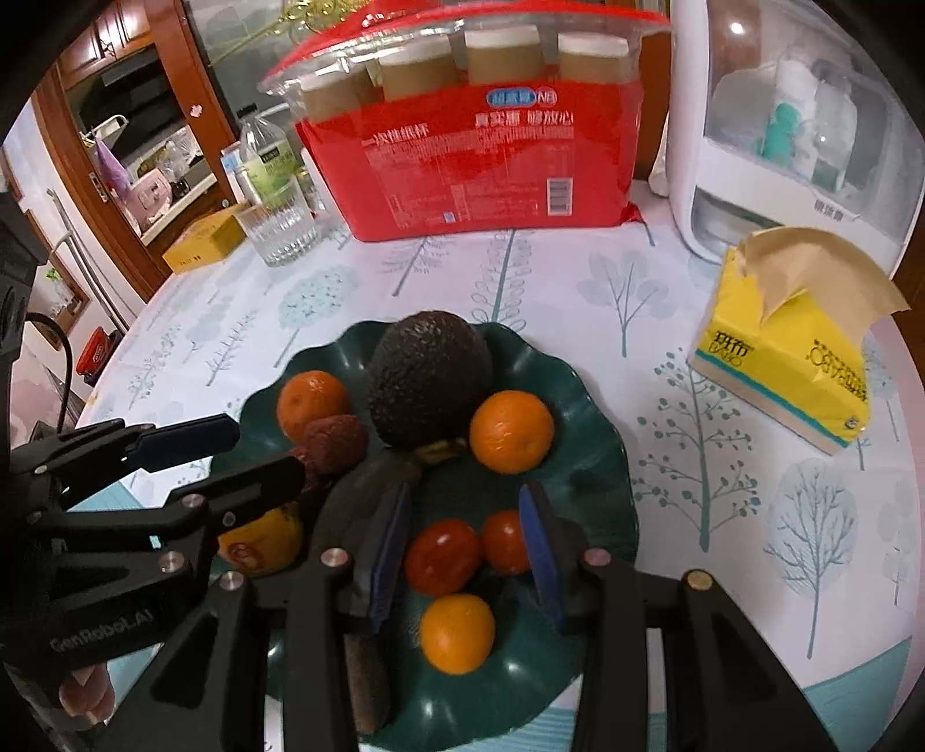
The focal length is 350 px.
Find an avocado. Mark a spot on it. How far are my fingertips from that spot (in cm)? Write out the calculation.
Where the fingertips would meet: at (467, 495), depth ≈ 12.9 cm
Avocado: at (432, 361), depth ≈ 16.0 cm
Ahead = object depth − fingertip depth = 16.0 − 12.9 = 3.1 cm
Right of the fingertips ≈ -1.6 cm
Down from the fingertips ≈ -5.3 cm
Distance = √(ahead² + right² + down²) = √(3.1² + (-1.6)² + (-5.3)²) = 6.3 cm
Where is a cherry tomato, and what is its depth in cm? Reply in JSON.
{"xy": [444, 557], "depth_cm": 13.4}
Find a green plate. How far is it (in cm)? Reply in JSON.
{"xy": [512, 667], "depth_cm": 11.8}
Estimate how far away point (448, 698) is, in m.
0.114
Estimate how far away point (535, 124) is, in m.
0.201
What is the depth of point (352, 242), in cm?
34.5
